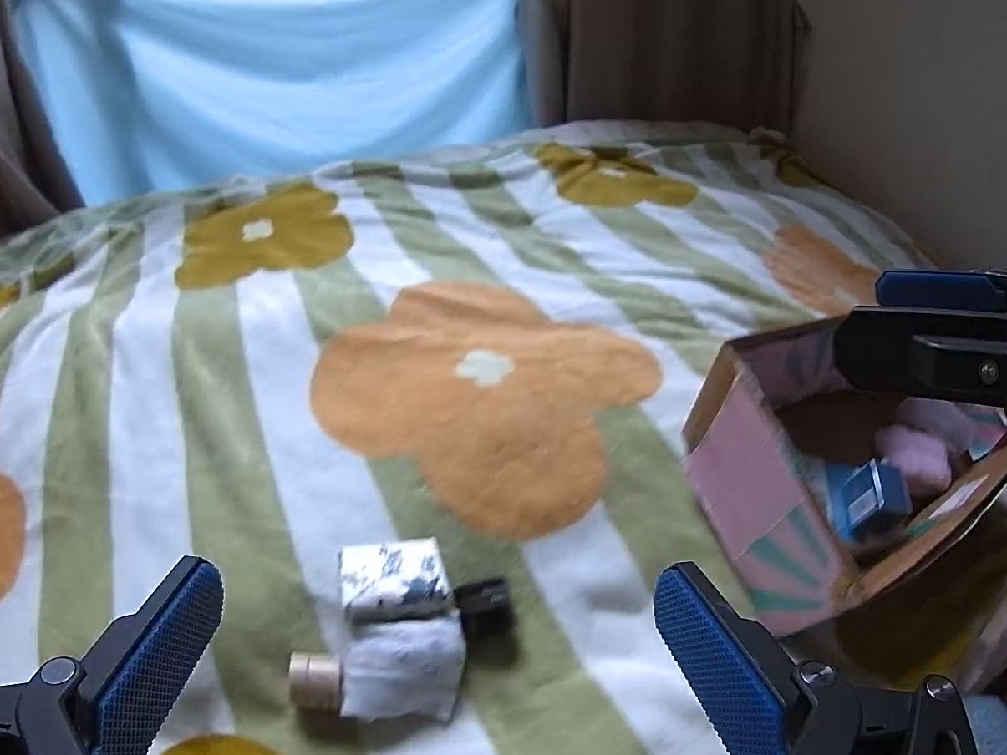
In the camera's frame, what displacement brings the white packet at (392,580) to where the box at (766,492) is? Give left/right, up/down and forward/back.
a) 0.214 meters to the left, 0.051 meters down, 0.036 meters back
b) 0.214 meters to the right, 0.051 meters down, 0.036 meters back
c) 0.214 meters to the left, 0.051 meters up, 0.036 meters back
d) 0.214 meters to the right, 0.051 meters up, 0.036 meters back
d

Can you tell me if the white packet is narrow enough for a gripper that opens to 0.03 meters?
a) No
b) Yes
a

